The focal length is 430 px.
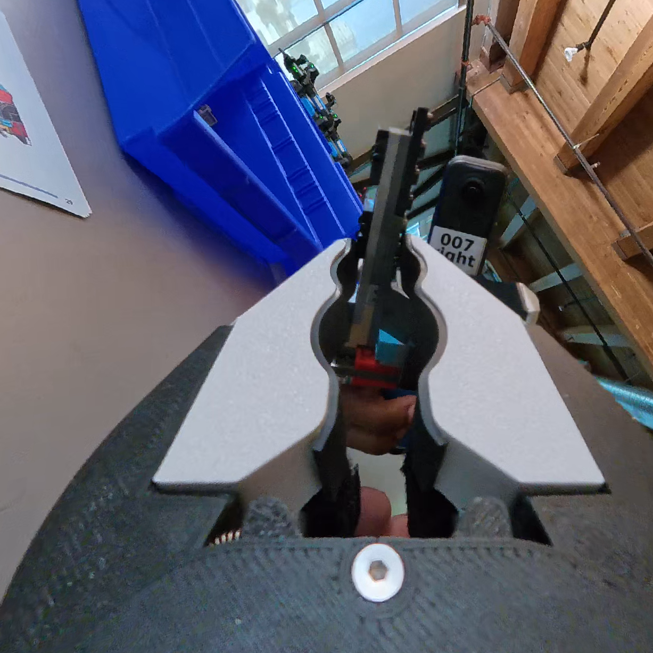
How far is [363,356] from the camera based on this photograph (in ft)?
0.489

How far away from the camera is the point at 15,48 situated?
0.729 feet

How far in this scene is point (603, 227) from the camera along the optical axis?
446.9cm

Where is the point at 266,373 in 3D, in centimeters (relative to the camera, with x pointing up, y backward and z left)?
(-0.8, -8.5, 1.1)

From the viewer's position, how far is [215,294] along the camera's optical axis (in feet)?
0.943

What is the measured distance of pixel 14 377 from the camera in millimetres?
137

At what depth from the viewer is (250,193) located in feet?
1.013

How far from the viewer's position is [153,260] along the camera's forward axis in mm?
237

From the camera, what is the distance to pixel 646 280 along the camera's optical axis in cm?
431.9

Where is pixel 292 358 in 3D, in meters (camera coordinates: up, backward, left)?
(-0.006, -0.088, 0.006)

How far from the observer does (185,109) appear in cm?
23.6

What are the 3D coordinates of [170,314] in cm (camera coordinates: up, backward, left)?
(0.8, -22.7, 7.7)
